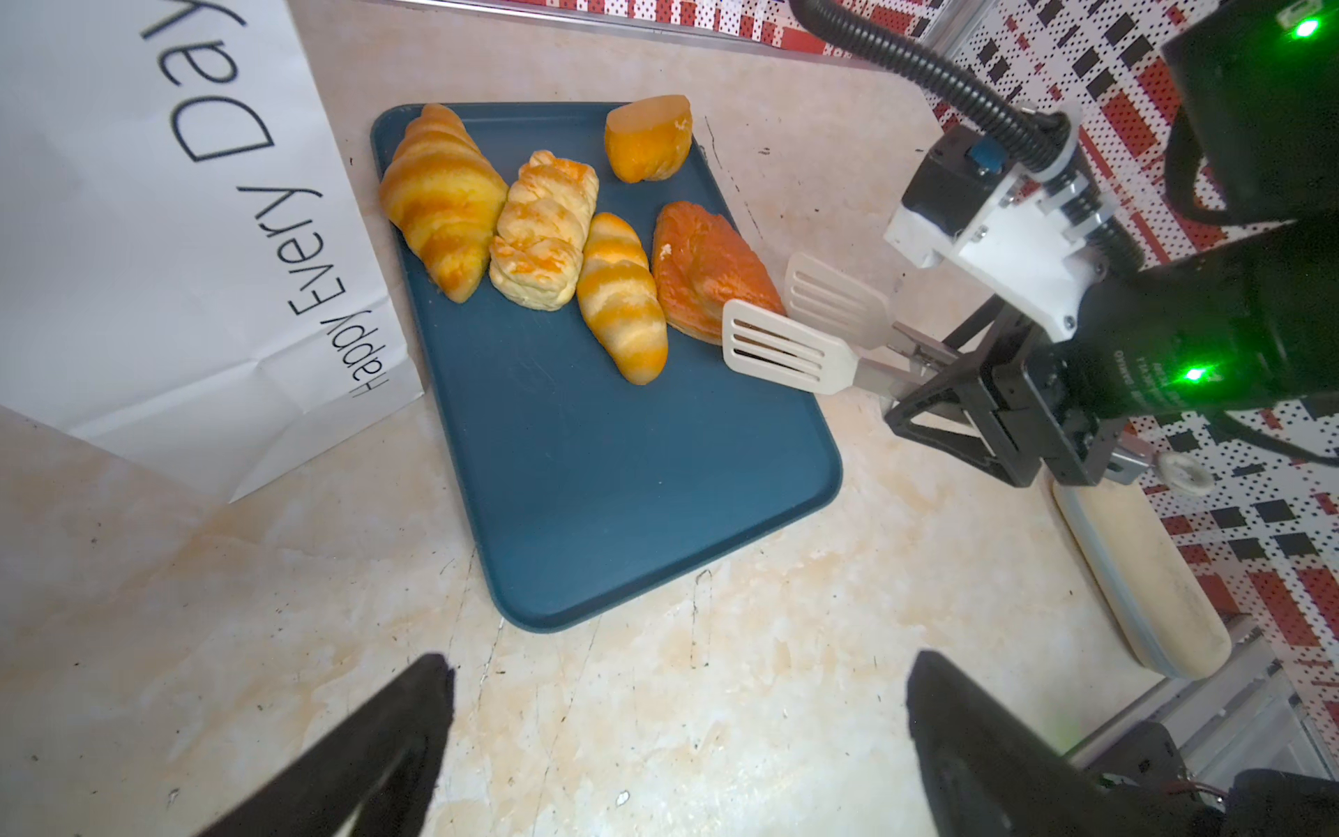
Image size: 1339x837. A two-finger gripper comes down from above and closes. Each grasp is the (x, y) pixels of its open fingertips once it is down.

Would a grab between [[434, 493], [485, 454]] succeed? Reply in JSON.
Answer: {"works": true}

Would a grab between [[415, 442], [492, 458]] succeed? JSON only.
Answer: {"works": false, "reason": "blocked"}

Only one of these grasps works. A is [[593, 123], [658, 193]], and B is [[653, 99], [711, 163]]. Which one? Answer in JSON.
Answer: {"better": "A", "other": "off_balance"}

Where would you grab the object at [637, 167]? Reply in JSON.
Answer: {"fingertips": [[601, 122], [689, 169]]}

